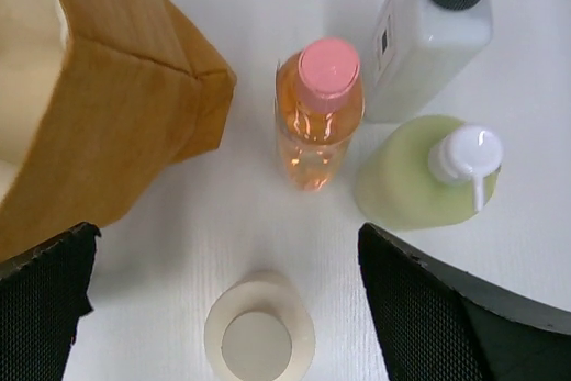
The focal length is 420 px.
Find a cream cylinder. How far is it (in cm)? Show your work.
Position in the image: (257, 345)
Opposite edges: (210, 361), (307, 313)
Apparent size = √((307 − 210)² + (361 − 313)²) = 108 px
Real size ≈ 6.5 cm
Distance = focal length × real size ÷ apparent size = 420 × 6.5 ÷ 108 = 25.3 cm
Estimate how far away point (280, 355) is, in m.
0.23
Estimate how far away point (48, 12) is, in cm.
36.0
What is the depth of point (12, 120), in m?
0.43
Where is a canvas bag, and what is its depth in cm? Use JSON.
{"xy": [125, 102], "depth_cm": 19.5}
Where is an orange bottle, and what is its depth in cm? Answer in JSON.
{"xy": [316, 111], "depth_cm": 22.6}
